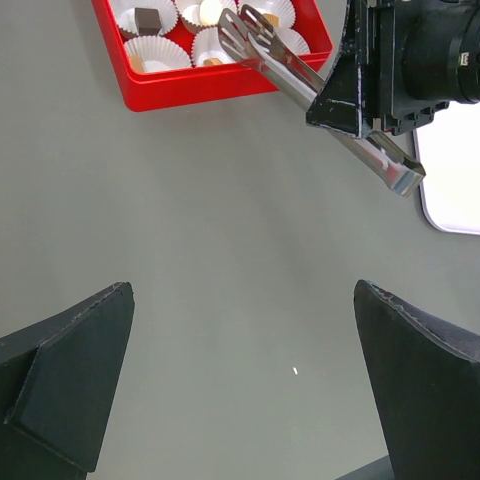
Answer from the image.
Query: How much does the wrist need to advance for the fingertips to be even with the bare paper cup @ (151, 54)? Roughly is fine. Say it as you would aloud.
Result: Thirty-six centimetres
Query: How much does the wrist need to advance for the fingertips to be even with the red box @ (189, 85)? Roughly is fine. Say it as you would aloud.
Result: Thirty-one centimetres
Query: Where is the bare paper cup @ (151, 54) left-right relative to the gripper fingers, and how far? Roughly is fine. Say it as you would aloud.
Result: Ten centimetres left
Query: How much do the fingers need to go left or right to get in line with the red box @ (189, 85)? Roughly is fine. Say it as you would aloud.
Result: Six centimetres left
